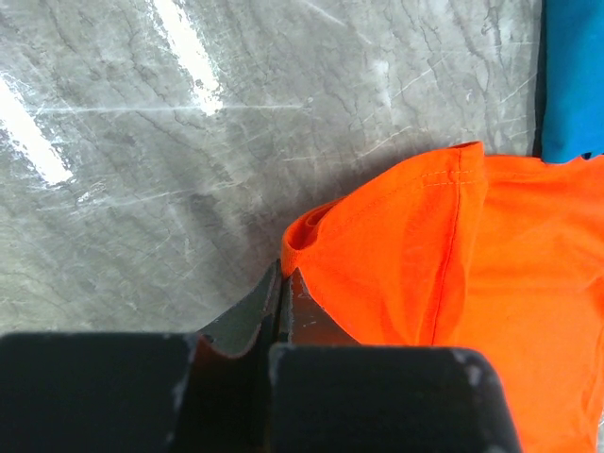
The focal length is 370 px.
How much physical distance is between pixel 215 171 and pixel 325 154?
0.054 meters

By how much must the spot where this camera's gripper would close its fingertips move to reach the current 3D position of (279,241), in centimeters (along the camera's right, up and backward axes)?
(-0.5, 1.1, -3.9)

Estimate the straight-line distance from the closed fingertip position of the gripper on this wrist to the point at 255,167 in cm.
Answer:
5.3

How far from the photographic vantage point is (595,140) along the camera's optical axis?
0.210 metres

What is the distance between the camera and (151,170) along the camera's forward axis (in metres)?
0.156

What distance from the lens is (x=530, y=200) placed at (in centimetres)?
22.7

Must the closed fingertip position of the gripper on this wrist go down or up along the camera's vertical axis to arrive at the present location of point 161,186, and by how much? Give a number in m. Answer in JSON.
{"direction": "up", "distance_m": 0.036}

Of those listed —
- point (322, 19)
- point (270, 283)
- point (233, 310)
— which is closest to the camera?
point (233, 310)

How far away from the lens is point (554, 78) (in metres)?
0.198

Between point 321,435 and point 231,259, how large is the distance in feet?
0.517

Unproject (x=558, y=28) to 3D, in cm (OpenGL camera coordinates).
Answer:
(13.4, 10.4, -19.0)

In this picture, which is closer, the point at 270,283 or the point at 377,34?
the point at 270,283

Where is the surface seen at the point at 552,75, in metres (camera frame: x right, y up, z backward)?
(0.137, 0.084, -0.199)

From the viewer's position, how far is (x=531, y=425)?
1.011 feet

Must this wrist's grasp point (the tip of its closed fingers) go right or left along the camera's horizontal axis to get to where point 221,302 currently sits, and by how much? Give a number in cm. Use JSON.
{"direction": "left", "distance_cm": 3.4}

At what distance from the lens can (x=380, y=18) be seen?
16.9 cm

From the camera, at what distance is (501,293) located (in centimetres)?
24.2

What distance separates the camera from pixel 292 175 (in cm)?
17.9

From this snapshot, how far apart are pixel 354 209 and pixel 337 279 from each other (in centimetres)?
3.5

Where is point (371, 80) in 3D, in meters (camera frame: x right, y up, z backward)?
(0.034, 0.071, -0.177)

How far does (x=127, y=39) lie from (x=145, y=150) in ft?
0.137

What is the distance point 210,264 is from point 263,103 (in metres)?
0.080

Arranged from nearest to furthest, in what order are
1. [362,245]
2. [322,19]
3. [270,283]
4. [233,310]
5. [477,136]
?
1. [233,310]
2. [270,283]
3. [322,19]
4. [362,245]
5. [477,136]

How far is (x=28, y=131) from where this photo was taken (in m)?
0.137

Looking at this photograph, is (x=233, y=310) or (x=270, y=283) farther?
(x=270, y=283)

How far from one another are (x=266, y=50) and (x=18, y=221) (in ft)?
0.402
